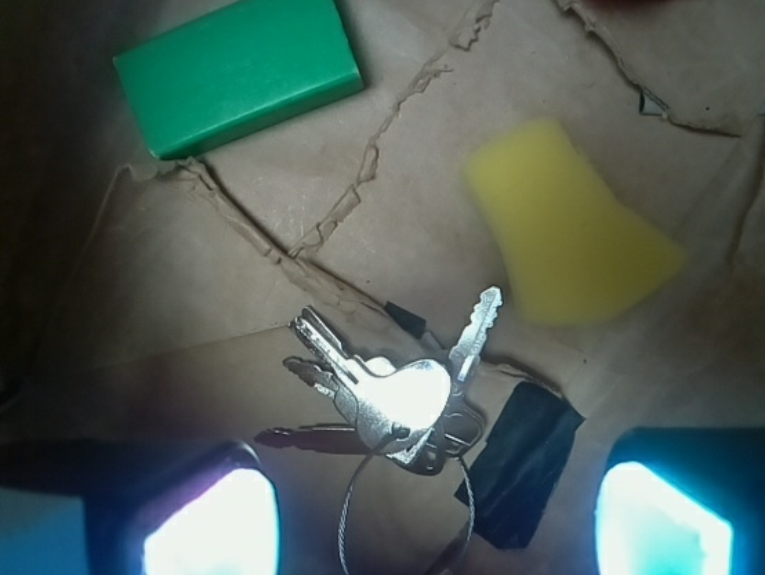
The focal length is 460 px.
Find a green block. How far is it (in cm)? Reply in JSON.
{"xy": [239, 67], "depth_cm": 11.7}
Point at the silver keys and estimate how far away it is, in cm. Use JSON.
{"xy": [395, 387], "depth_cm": 13.4}
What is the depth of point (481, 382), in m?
0.143
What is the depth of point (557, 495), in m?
0.148
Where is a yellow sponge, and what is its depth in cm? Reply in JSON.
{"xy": [566, 228], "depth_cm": 11.2}
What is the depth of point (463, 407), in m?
0.139
